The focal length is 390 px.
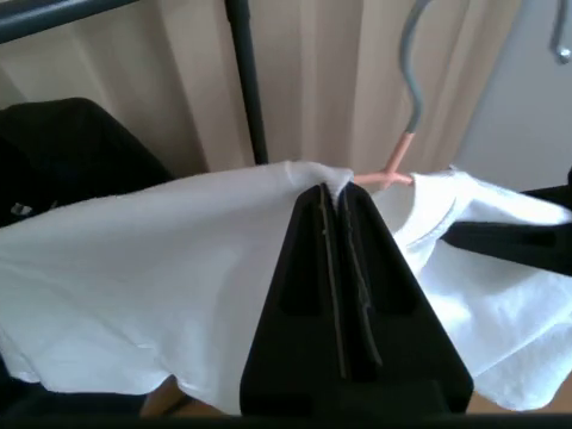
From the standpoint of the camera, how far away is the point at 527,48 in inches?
41.34

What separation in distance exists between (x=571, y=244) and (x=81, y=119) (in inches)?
19.42

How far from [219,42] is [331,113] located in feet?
1.07

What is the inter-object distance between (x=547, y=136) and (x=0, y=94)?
132.2cm

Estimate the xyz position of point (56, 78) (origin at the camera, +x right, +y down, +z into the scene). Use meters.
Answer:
(-0.303, -0.181, 0.522)

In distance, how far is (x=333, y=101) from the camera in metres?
0.83

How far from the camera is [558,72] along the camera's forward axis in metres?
1.02

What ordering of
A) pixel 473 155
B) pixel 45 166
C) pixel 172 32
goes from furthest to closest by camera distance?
pixel 473 155
pixel 172 32
pixel 45 166

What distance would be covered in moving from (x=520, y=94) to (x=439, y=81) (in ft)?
1.09

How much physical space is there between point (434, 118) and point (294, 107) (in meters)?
0.57

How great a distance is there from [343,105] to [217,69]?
0.33 metres

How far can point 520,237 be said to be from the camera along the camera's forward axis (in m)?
0.21

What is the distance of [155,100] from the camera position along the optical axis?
0.62 metres

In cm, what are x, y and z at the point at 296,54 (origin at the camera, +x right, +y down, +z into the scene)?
(1.9, -28.3, 68.1)

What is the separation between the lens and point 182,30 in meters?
0.56

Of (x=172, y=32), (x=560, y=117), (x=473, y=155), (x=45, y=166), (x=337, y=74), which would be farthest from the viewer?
(x=473, y=155)

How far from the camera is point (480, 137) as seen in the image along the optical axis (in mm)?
1337

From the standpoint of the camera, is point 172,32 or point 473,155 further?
point 473,155

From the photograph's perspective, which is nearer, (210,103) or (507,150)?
(210,103)

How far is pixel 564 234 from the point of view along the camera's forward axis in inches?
8.12

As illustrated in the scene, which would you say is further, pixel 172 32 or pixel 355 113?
pixel 355 113

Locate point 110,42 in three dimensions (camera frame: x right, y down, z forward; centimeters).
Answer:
(-23.6, -23.2, 52.7)

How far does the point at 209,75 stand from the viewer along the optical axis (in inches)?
25.00
